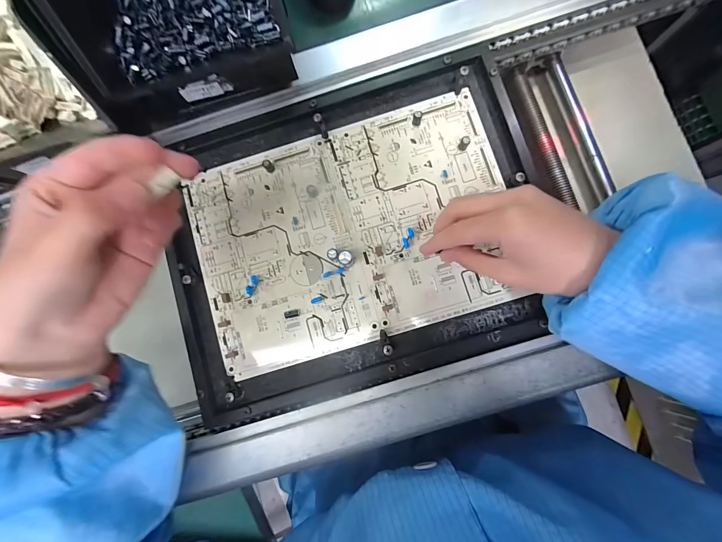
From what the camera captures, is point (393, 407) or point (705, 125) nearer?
point (393, 407)

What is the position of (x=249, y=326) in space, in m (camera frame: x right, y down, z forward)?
(-0.100, 0.050, 0.274)

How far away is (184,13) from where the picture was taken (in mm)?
264

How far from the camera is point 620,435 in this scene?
966mm

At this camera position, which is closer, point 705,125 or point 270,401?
point 270,401

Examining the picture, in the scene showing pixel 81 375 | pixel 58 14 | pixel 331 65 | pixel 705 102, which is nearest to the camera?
pixel 81 375

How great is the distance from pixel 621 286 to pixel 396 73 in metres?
0.253

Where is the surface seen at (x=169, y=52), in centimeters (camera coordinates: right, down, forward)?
(-15.7, -17.9, 25.0)

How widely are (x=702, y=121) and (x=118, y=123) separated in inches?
46.27

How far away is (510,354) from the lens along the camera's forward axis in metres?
0.256

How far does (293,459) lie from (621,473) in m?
0.244

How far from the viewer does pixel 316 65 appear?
285mm

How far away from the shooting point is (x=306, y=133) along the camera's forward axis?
29.0 centimetres

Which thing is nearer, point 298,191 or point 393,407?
point 393,407

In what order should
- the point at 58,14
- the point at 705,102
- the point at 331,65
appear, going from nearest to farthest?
the point at 58,14
the point at 331,65
the point at 705,102

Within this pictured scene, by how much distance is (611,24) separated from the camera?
0.317m

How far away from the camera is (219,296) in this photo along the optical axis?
27.9cm

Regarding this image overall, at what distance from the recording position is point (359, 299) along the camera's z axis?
271 millimetres

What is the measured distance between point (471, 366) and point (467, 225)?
12.2 cm

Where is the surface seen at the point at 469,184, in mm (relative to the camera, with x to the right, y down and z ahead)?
(98, -79, 276)

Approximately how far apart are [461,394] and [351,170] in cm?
21.9

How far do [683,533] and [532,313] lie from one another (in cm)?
14.7

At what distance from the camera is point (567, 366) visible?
245 millimetres
